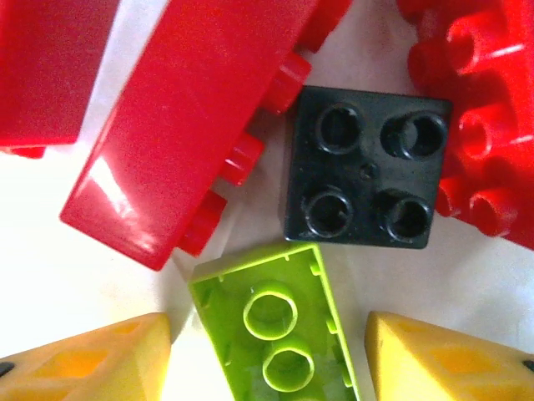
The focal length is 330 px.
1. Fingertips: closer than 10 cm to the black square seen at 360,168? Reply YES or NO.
YES.
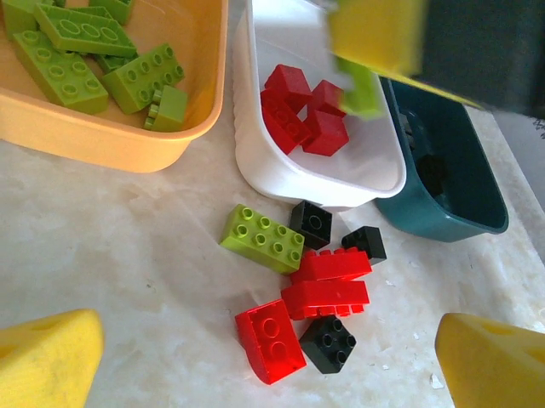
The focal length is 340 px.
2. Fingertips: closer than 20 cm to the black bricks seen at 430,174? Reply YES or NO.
NO.
